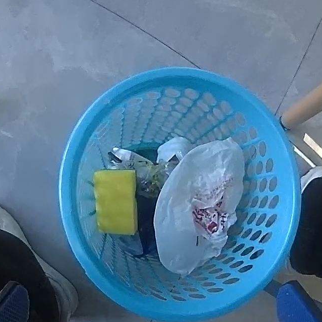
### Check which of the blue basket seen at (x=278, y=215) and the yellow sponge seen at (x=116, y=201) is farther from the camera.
the yellow sponge

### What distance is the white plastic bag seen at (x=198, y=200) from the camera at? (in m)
~0.374 m

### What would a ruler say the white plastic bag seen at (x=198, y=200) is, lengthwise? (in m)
~0.176 m

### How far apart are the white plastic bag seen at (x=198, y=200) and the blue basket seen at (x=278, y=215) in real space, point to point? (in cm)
~10.0 cm

